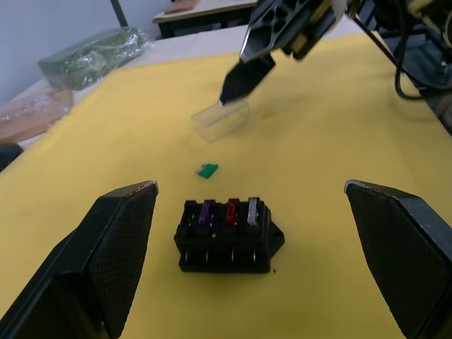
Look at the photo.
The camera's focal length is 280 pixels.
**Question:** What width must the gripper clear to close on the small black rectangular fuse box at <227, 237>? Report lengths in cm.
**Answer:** 4.8 centimeters

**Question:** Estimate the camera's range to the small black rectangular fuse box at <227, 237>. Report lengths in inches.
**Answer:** 6.9 inches

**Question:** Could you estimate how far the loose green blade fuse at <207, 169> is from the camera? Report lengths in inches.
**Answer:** 10.9 inches

